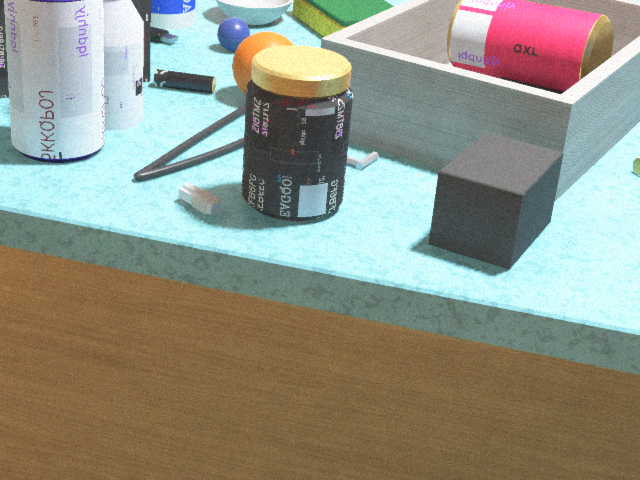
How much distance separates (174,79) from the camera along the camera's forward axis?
948 millimetres

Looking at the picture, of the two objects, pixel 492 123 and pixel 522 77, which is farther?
pixel 522 77

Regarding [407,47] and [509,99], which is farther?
[407,47]

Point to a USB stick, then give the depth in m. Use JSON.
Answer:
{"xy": [162, 36], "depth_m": 1.054}

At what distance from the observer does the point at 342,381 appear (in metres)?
1.763

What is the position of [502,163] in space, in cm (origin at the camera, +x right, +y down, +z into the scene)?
(11.7, -4.9, 73.6)

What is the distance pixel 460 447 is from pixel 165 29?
0.816 metres

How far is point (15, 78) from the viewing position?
2.577 ft

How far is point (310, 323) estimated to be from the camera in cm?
190.5

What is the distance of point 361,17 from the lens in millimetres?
1081

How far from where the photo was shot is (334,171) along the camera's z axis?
747 mm

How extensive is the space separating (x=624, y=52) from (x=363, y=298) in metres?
0.336

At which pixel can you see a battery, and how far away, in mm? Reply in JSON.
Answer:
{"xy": [184, 81], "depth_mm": 947}

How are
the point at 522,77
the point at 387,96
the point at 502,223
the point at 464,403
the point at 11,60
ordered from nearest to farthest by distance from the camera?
the point at 502,223 < the point at 11,60 < the point at 387,96 < the point at 522,77 < the point at 464,403

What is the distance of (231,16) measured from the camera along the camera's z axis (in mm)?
1121

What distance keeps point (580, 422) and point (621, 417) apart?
6.9cm

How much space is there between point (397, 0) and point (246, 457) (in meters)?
0.680

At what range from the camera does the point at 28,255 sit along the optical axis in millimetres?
2034

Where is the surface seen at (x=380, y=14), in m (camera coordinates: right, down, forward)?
(0.049, -0.184, 0.933)
